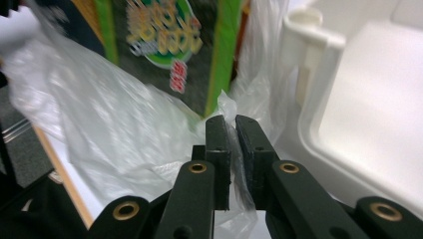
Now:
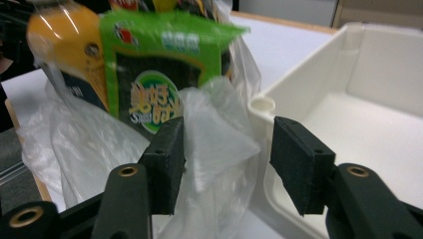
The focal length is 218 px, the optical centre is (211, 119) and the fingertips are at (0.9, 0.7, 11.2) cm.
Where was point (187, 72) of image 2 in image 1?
out of view
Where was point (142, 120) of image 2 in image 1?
[145, 51]
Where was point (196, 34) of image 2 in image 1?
out of view
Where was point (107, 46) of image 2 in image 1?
out of view
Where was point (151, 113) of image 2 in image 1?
[155, 40]
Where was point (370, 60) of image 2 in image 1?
out of view
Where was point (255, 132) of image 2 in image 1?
[287, 56]
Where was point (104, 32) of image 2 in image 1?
out of view
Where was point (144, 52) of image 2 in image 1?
out of view
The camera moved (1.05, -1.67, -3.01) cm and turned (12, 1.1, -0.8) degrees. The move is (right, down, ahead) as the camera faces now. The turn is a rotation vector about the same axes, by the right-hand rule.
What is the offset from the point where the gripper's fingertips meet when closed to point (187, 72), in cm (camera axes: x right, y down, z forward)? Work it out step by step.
Same point in image 1: out of view, so can't triangulate
Depth by eye ≈ 14.5 cm
Right of the camera = (x − centre x) × depth ÷ focal length = (187 − 211) × 14.5 ÷ 218 = -1.6 cm
Down from the camera = (y − centre y) × depth ÷ focal length = (72 − 119) × 14.5 ÷ 218 = -3.1 cm
Offset = (right, down, depth) − fingertips = (-1.6, -3.1, 14.5) − (0.9, 0.7, 11.2) = (-2.5, -3.8, 3.3) cm
Between the fingers? no
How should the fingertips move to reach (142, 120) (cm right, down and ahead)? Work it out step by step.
Same point in image 1: (145, 51)
Lens distortion: small
With the camera's turn undone = (145, 51) rotated by (-12, -1.1, 0.8) degrees = (144, 98)
Disparity in y = 98 − 120 = -22 px
Pixels from centre = 98 − 119 = -21 px
Depth = (focal length × move down − pixels from centre × move ahead) ÷ disparity = (218 × (-1.67) − (-21) × (-3.01)) ÷ (-22) = (-364.06 − 63.21) ÷ (-22) = -427.27 ÷ (-22) = 19.4 cm
Right of the camera = (x − centre x) × depth ÷ focal length = (142 − 211) × 19.4 ÷ 218 = -6.1 cm
Down from the camera = (y − centre y) × depth ÷ focal length = (120 − 119) × 19.4 ÷ 218 = 0.1 cm
Offset = (right, down, depth) − fingertips = (-6.1, 0.1, 19.4) − (0.9, 0.7, 11.2) = (-7.0, -0.6, 8.2) cm
Between the fingers? no
